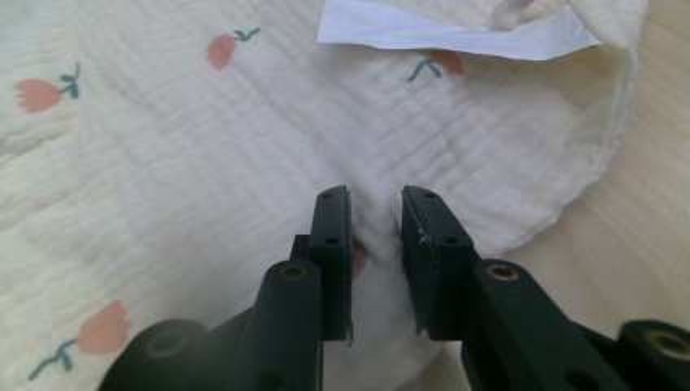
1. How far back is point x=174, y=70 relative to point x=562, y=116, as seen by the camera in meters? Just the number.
0.034
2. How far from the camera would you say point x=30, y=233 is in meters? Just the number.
0.118
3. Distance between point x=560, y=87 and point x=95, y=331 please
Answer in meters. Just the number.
0.165
